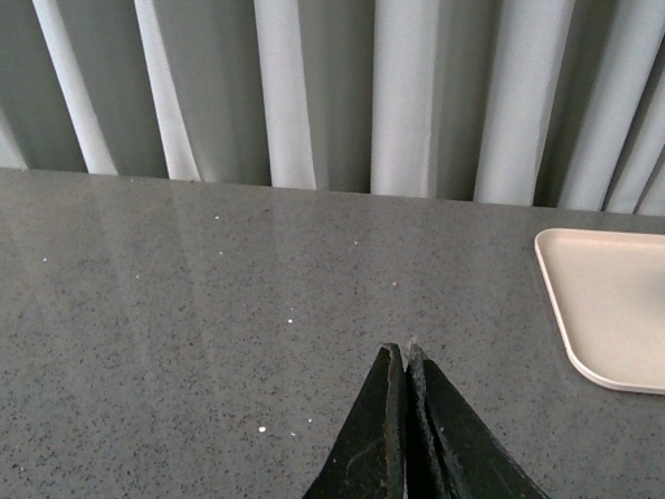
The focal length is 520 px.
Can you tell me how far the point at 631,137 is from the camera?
1.855 ft

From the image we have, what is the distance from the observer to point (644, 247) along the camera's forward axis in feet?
1.785

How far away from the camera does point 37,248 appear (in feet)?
1.826

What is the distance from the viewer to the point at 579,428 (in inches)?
13.85

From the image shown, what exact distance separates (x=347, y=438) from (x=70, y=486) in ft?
1.059

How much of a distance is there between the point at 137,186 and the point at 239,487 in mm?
472

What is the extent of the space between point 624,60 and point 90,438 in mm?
579

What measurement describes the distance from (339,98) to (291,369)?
0.341 m

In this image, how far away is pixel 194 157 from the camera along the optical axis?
650mm

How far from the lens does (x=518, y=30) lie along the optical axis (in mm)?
513

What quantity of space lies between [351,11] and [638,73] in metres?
0.303

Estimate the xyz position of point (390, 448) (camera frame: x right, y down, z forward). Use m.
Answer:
(0.008, 0.027, 0.070)

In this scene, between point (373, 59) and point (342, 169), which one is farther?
point (342, 169)

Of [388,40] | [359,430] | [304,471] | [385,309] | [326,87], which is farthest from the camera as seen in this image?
[326,87]

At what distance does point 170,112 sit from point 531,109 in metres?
0.410

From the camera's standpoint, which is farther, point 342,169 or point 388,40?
point 342,169

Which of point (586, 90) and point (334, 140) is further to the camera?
point (334, 140)

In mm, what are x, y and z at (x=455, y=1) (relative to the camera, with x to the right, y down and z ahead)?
(124, -249, 517)

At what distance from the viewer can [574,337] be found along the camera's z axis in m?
0.429

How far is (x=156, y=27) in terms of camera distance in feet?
1.782

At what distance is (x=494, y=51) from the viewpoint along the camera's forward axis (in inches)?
21.51

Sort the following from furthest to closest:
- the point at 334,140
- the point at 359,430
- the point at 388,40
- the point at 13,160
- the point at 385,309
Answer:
the point at 13,160 → the point at 334,140 → the point at 388,40 → the point at 385,309 → the point at 359,430

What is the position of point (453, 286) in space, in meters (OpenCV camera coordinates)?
(0.116, 0.035, 0.492)
